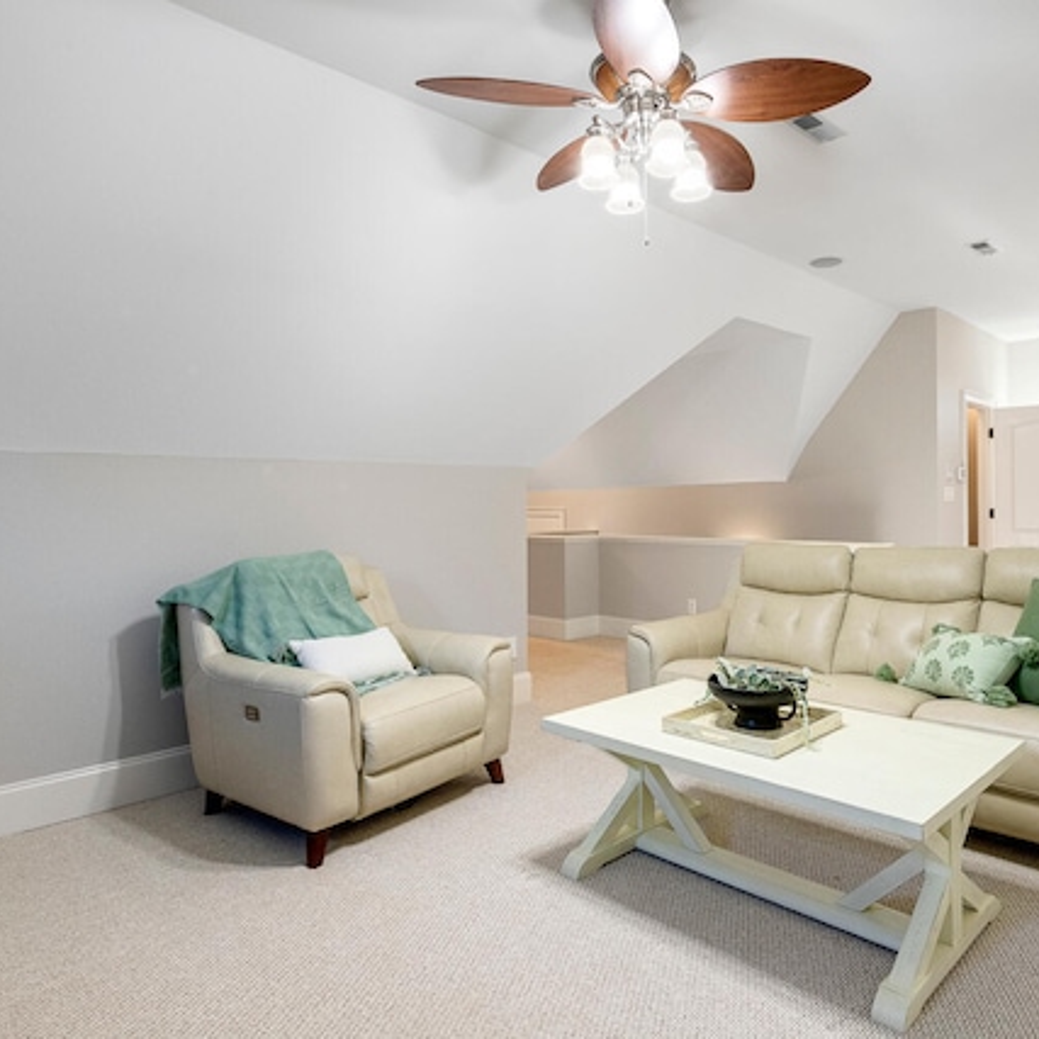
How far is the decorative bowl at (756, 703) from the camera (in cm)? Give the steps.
Endpoints: (708, 689), (796, 704)
Physical size ≈ 25.2 cm
Apparent size = √((796 − 708)² + (704 − 689)²) = 89 px
Focal length ≈ 790 px
Depth = focal length × physical size / apparent size = 790 × 25.2 / 89 = 223.7 cm
